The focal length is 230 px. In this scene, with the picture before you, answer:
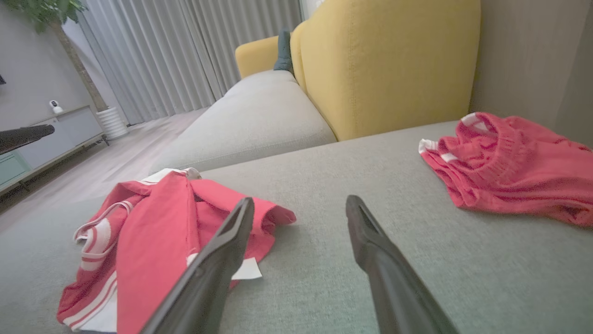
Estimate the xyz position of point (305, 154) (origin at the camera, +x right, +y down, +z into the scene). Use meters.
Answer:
(0.016, -0.057, 0.413)

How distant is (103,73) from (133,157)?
2230 millimetres

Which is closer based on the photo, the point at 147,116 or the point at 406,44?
the point at 406,44

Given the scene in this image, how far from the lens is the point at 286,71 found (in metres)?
2.136

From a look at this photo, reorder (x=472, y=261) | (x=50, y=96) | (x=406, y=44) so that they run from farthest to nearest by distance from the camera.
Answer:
1. (x=50, y=96)
2. (x=406, y=44)
3. (x=472, y=261)

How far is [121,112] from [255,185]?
432.9 centimetres

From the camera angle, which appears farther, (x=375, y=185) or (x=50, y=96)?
(x=50, y=96)

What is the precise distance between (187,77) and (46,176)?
7.068 ft

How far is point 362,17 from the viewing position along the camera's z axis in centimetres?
44.0

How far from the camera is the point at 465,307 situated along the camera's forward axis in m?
0.152

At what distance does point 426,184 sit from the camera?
0.858 ft

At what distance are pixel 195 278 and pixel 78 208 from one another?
53.2cm

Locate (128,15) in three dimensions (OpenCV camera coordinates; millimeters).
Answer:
(-2260, -2281, 2933)

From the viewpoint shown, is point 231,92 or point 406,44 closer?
point 406,44

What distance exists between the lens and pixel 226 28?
10.411ft

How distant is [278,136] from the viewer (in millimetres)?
629

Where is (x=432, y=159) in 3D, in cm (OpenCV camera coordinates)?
(17.5, -3.3, 29.3)

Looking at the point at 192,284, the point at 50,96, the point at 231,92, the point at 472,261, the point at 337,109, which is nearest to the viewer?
the point at 192,284

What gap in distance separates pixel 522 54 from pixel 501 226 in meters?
0.427

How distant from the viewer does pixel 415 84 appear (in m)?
0.494

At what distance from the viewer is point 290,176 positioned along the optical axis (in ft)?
1.090

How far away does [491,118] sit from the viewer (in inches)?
9.31

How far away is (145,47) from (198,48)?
728mm
